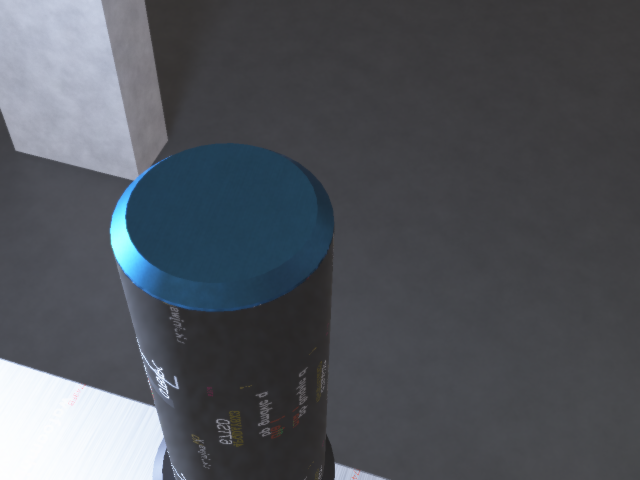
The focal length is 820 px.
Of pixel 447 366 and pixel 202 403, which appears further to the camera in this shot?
pixel 447 366

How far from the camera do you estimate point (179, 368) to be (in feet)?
0.66

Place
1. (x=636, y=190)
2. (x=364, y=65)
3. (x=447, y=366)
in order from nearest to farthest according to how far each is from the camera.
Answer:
(x=447, y=366) < (x=636, y=190) < (x=364, y=65)

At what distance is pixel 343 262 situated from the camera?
166.6cm

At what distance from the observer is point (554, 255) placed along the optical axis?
1.69 m

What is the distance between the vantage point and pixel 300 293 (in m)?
0.19

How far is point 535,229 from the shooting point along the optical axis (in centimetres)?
173.3

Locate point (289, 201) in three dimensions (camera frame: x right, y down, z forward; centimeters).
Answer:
(-0.7, -0.9, 19.3)

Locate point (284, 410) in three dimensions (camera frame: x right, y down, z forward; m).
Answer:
(-0.010, 0.046, 0.219)

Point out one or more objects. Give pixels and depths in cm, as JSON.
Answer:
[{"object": "can", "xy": [232, 308], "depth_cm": 17.8}]

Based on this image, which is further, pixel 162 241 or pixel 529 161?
pixel 529 161

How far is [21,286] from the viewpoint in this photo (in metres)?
1.61

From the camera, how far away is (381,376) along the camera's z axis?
1490 millimetres

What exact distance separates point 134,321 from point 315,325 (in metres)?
0.04

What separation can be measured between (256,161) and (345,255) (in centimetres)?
147.9

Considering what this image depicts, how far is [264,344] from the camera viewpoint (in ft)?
0.63

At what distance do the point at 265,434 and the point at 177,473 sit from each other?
0.05m

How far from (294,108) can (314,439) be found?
5.828 feet
